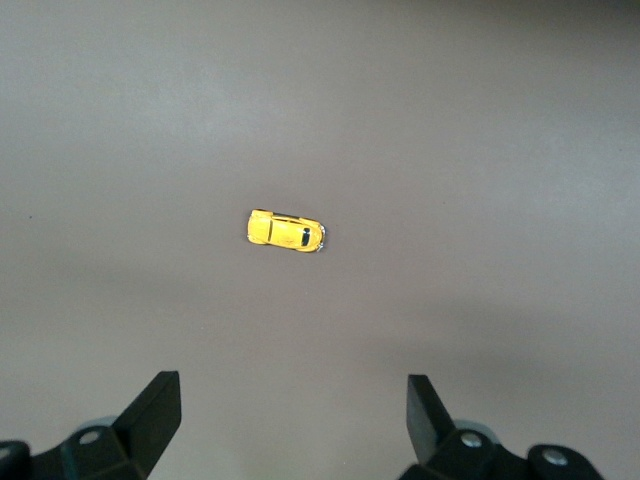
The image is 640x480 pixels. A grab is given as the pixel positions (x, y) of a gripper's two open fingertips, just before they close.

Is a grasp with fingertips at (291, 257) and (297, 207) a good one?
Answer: Yes

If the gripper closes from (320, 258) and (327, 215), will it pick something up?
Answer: No

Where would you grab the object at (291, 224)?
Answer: [[283, 252], [290, 208]]

